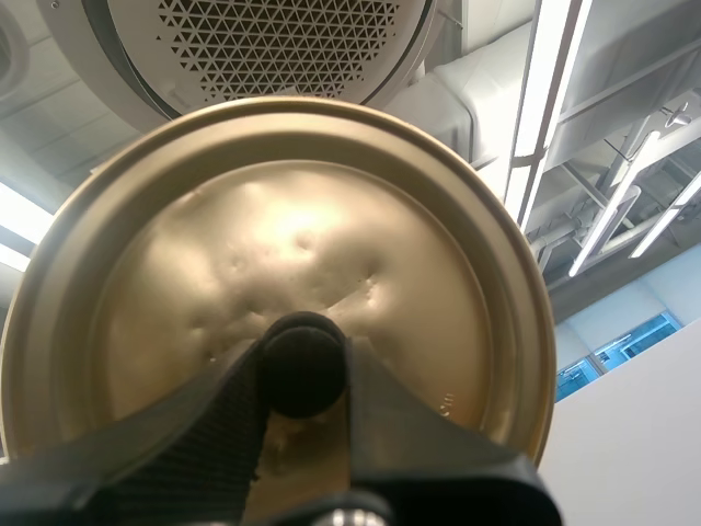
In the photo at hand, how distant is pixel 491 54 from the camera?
2337mm

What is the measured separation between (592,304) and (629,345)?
0.73m

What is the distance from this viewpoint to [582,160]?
4317mm

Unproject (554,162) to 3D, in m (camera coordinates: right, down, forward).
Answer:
(1.562, -0.788, 3.368)

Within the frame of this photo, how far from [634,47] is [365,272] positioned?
125.12 inches

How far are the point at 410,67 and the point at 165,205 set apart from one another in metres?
1.08

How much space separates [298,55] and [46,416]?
0.93 m

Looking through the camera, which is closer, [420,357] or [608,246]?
[420,357]

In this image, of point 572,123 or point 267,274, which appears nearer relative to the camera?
point 267,274

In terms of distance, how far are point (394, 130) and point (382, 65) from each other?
0.99 m

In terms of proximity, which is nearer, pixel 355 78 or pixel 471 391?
pixel 471 391

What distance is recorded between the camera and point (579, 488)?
410mm

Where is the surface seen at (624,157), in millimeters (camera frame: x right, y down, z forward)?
(2567, -1007, 4064)

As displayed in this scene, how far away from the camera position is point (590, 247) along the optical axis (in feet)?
16.30

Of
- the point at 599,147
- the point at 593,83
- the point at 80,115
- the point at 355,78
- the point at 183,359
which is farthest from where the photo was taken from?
the point at 599,147

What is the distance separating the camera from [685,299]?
566.7cm

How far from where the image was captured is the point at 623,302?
19.677 ft

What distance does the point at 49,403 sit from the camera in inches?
5.06

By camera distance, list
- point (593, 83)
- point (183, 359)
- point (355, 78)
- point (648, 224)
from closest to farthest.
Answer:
point (183, 359) → point (355, 78) → point (593, 83) → point (648, 224)

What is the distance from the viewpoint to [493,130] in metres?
2.52

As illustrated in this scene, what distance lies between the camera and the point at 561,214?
4.92 meters

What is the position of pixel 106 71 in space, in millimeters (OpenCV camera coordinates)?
(-461, -349, 774)

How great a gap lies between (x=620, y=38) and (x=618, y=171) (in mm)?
2179
